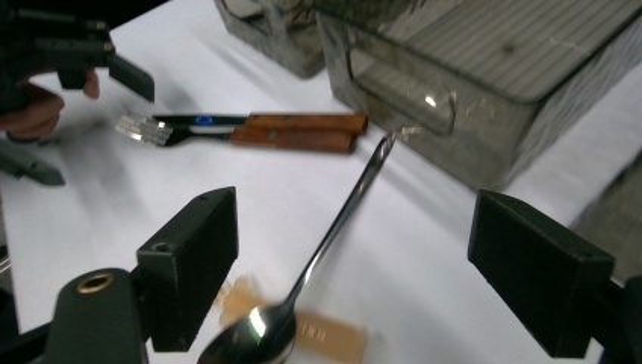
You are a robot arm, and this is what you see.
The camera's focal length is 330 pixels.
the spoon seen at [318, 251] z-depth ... 196 millimeters.
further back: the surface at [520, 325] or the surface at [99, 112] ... The surface at [99, 112].
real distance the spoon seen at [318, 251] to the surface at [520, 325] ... 108 millimeters.
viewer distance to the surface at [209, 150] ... 266 millimeters.
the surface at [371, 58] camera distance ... 194 millimeters.
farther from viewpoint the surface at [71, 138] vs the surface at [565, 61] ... The surface at [71, 138].
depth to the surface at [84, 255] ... 231 millimeters.
